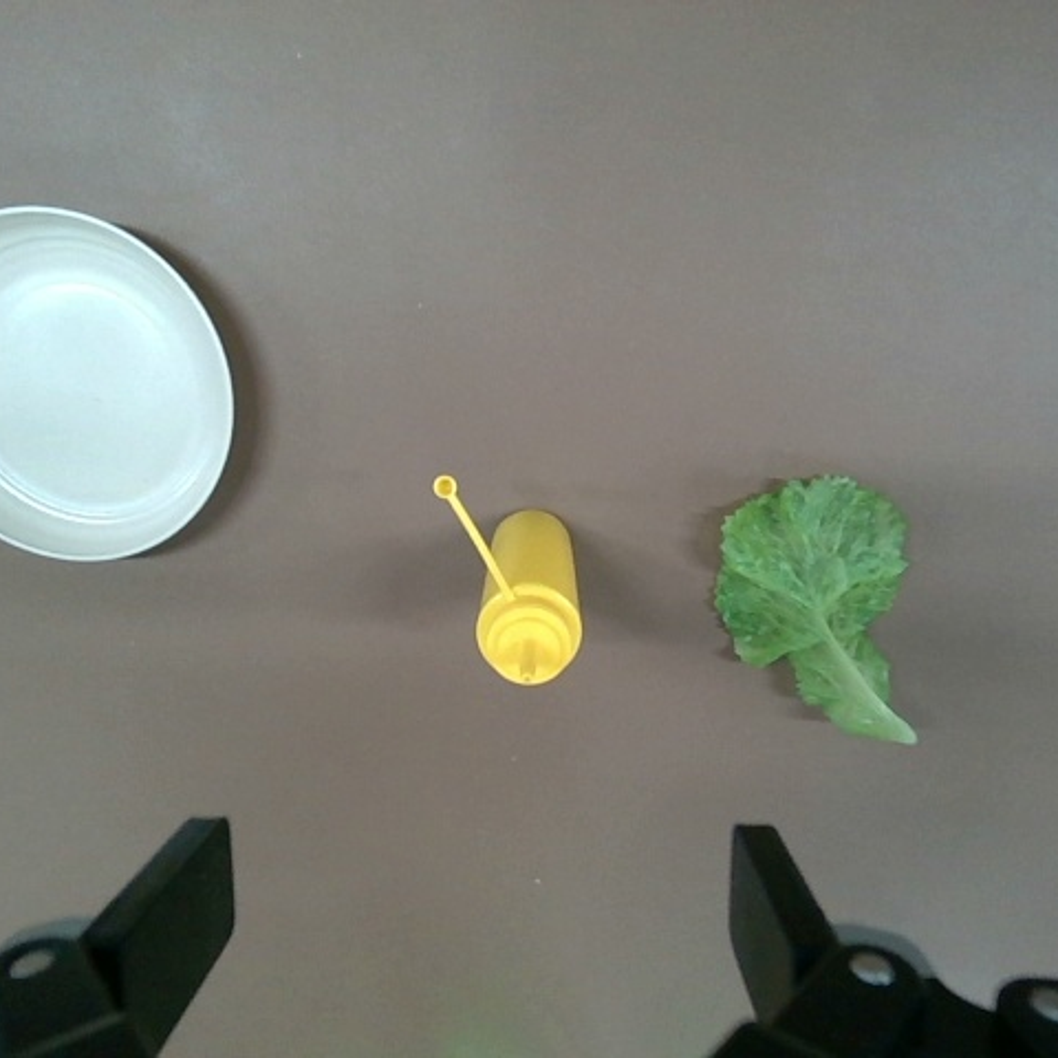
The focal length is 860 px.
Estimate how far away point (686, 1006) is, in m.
0.614
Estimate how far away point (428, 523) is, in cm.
51.8
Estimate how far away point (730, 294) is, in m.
0.476
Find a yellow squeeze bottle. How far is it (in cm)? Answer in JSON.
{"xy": [527, 607], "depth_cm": 37.6}
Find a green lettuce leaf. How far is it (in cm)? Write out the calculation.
Position in the image: (816, 585)
Edges: (807, 479), (817, 708)
Apparent span = sqrt((817 - 807)^2 + (708 - 479)^2) = 229 px
Actual span: about 14.1 cm
Depth = focal length * actual span / apparent span = 860 * 14.1 / 229 = 53.0 cm
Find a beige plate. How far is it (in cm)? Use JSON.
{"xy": [58, 380], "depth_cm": 49.3}
